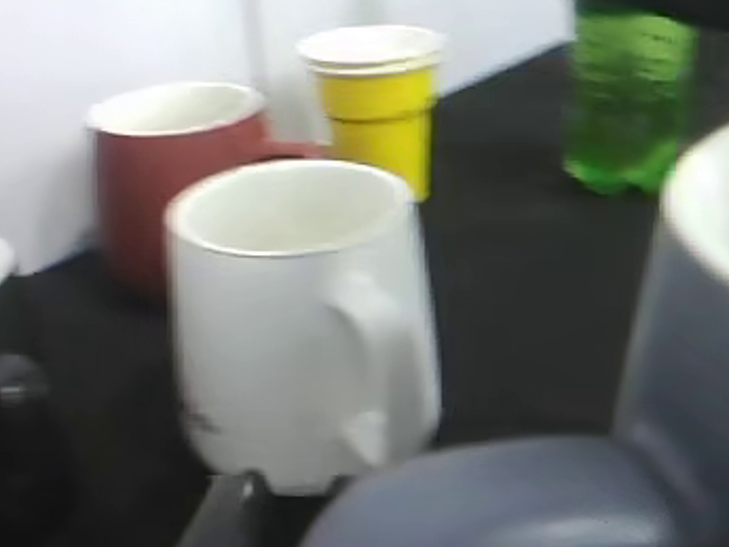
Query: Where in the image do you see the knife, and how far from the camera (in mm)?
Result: I can't spot any knife.
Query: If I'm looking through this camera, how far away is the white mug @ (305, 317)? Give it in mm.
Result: 312 millimeters
